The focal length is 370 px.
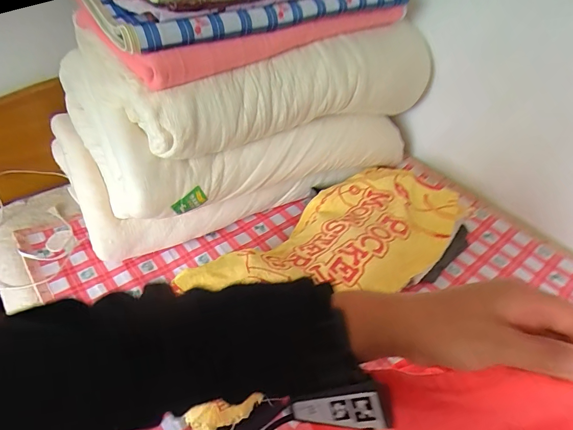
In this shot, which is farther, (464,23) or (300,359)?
(464,23)

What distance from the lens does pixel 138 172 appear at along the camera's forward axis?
2.677 feet

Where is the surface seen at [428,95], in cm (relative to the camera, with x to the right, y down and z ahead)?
(45.6, -38.2, 119.2)

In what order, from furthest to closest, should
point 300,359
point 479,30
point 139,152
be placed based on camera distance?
1. point 479,30
2. point 139,152
3. point 300,359

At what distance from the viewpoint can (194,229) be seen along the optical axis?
1019 millimetres

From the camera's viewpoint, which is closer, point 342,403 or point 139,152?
point 342,403

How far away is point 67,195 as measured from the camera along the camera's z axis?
48.07 inches

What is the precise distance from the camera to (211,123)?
75.3 cm

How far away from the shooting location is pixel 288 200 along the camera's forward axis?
1168mm

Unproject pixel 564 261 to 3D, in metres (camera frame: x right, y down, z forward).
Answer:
(0.779, 0.130, 1.044)

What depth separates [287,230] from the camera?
3.739 feet

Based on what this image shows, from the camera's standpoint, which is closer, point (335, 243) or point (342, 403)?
point (342, 403)

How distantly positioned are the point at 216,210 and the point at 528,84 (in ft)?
3.094

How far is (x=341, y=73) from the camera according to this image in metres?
0.891

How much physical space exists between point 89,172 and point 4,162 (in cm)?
41.3

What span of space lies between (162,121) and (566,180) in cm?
142.1

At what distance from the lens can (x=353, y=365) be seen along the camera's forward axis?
25.8 cm

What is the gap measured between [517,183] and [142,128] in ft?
4.458

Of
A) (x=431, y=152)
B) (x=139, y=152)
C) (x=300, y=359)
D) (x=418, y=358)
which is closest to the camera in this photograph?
(x=418, y=358)

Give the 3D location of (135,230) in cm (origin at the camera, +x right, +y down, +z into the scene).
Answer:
(-37.5, 3.9, 92.5)

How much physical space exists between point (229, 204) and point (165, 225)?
16.9cm

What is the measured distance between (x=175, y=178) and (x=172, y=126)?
116mm

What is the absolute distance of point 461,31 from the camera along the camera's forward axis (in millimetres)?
1044
